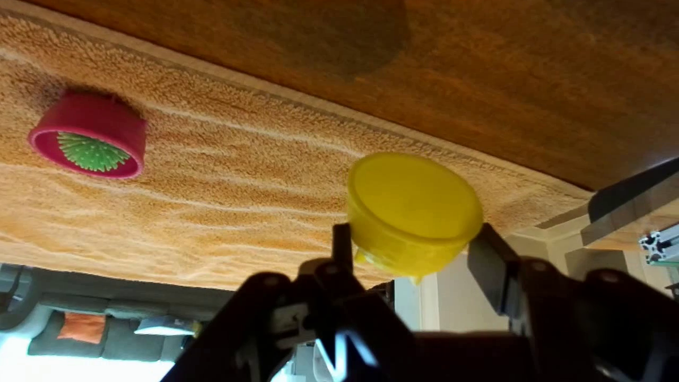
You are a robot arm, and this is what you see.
object width the yellow cup @ (416,199): 5 cm
deeper object, the green spiky ball @ (93,153) vs the orange towel @ (238,175): the orange towel
front-most of the yellow cup @ (416,199), the pink cup @ (101,114): the yellow cup
